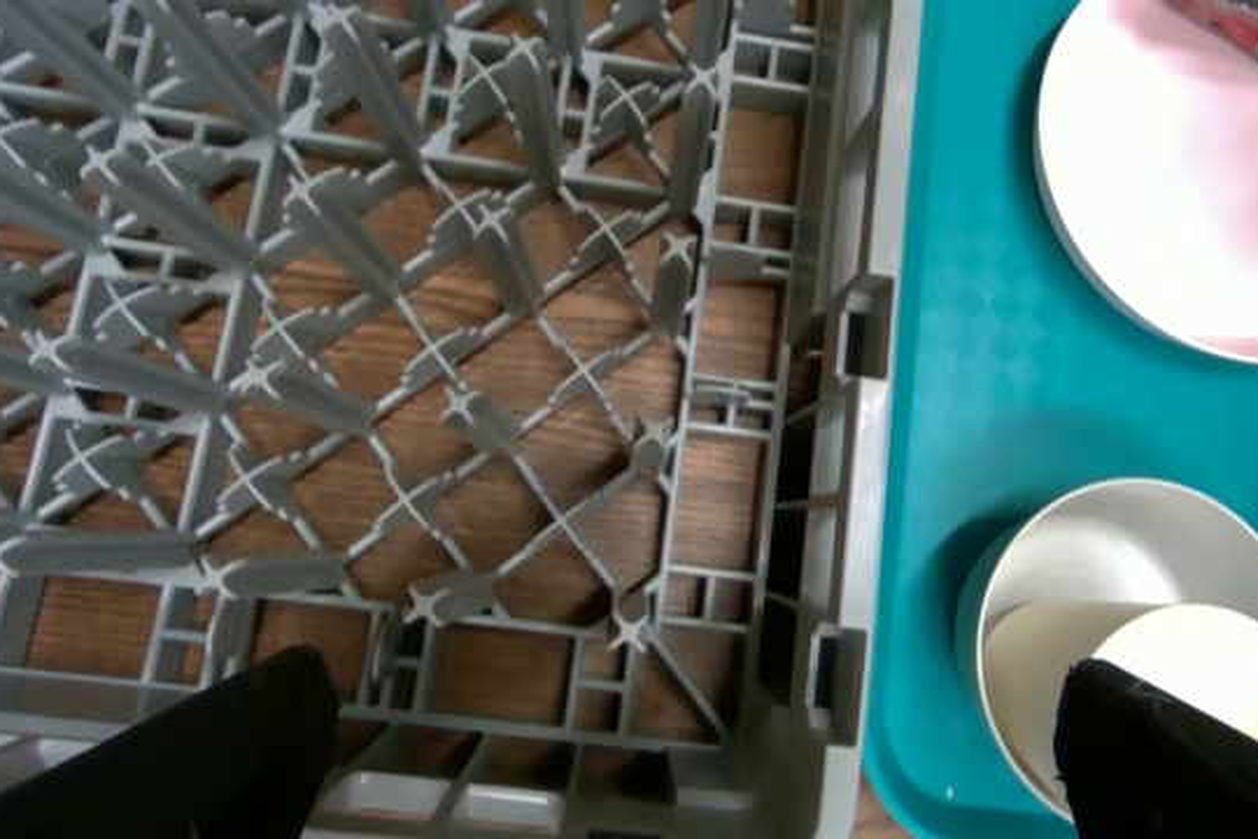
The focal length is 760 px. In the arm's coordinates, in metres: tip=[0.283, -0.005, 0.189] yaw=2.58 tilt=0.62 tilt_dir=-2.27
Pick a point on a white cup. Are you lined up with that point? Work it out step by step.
White cup: at (1196, 649)
Spot straight below the gripper: (645, 594)
Error right in the image: about 0.153 m
Error up in the image: about -0.010 m
Image right, in the arm's axes = (cos(yaw), sin(yaw)) = (cos(2.58), sin(2.58)) = (-0.846, 0.533)
Image up, in the arm's axes = (-sin(yaw), cos(yaw)) = (-0.533, -0.846)
Move = error right * image right + error up * image up = 0.153 * (-0.846, 0.533) + (-0.010) * (-0.533, -0.846) = (-0.124, 0.090) m
New position = tip + move = (0.283, -0.005) + (-0.124, 0.090) = (0.159, 0.085) m
Length of the move = sqrt((-0.124)^2 + 0.090^2) = 0.153 m
Lined up (within 0.02 m)? 0.153 >= 0.02, so no
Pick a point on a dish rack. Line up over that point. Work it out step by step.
Dish rack: at (192, 140)
Spot straight below the gripper: (645, 594)
Error right in the image: about -0.173 m
Error up in the image: about 0.164 m
Image right, in the arm's axes = (cos(yaw), sin(yaw)) = (cos(2.58), sin(2.58)) = (-0.846, 0.533)
Image up, in the arm's axes = (-sin(yaw), cos(yaw)) = (-0.533, -0.846)
Move = error right * image right + error up * image up = -0.173 * (-0.846, 0.533) + 0.164 * (-0.533, -0.846) = (0.059, -0.231) m
New position = tip + move = (0.283, -0.005) + (0.059, -0.231) = (0.342, -0.236) m
Length of the move = sqrt(0.059^2 + (-0.231)^2) = 0.238 m
Lined up already (within 0.02 m)? 0.238 >= 0.02, so no
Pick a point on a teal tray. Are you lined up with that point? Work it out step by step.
Teal tray: at (1051, 399)
Spot straight below the gripper: (645, 594)
Error right in the image: about 0.167 m
Error up in the image: about 0.078 m
Image right, in the arm's axes = (cos(yaw), sin(yaw)) = (cos(2.58), sin(2.58)) = (-0.846, 0.533)
Image up, in the arm's axes = (-sin(yaw), cos(yaw)) = (-0.533, -0.846)
Move = error right * image right + error up * image up = 0.167 * (-0.846, 0.533) + 0.078 * (-0.533, -0.846) = (-0.183, 0.023) m
New position = tip + move = (0.283, -0.005) + (-0.183, 0.023) = (0.100, 0.018) m
Length of the move = sqrt((-0.183)^2 + 0.023^2) = 0.184 m
Lined up (within 0.02 m)? 0.184 >= 0.02, so no
